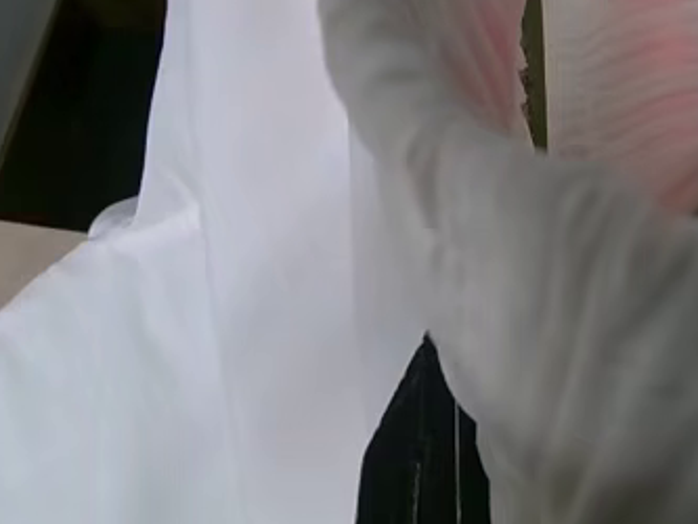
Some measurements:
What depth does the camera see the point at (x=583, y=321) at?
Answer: Approx. 3.1 inches.
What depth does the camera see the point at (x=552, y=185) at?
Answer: Approx. 3.2 inches.
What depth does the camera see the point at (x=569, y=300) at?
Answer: Approx. 3.1 inches.
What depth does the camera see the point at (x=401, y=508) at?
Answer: Approx. 2.9 inches.
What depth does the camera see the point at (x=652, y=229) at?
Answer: Approx. 3.1 inches.
